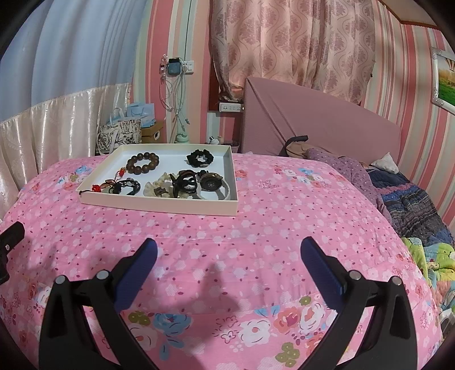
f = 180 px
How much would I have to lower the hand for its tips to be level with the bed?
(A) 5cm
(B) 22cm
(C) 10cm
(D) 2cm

C

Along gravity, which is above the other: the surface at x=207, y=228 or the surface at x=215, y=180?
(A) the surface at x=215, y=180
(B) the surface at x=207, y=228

A

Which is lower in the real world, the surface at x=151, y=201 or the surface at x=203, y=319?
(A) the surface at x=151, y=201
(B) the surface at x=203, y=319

B

